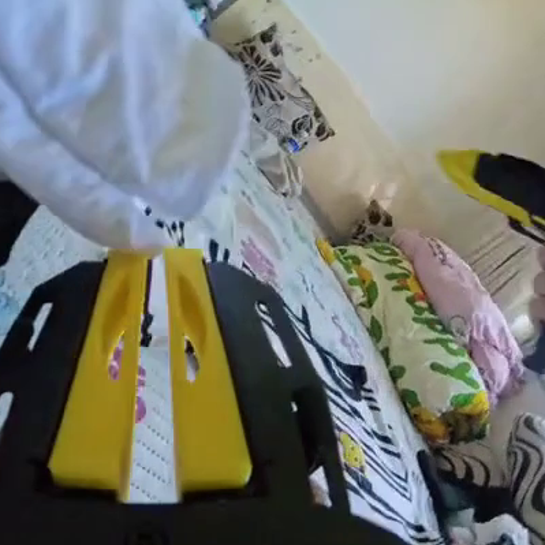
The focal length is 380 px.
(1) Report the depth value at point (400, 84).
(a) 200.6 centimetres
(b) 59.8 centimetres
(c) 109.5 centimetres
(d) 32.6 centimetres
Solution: a
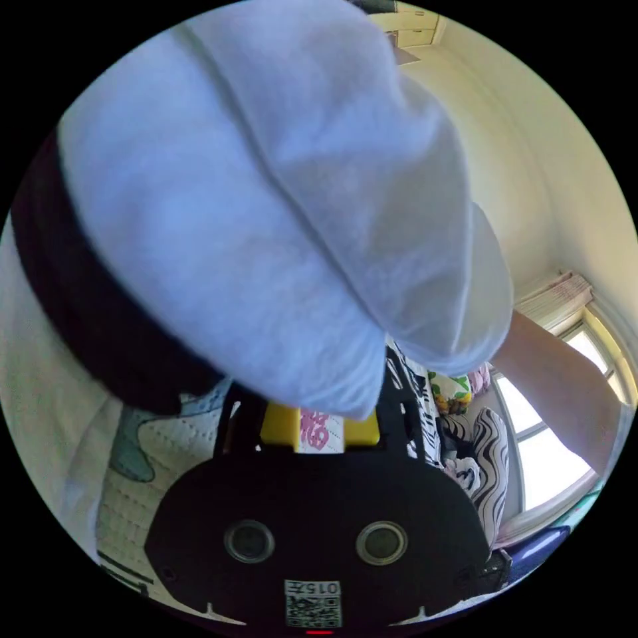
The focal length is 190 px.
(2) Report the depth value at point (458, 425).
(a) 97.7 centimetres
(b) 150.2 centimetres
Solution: a
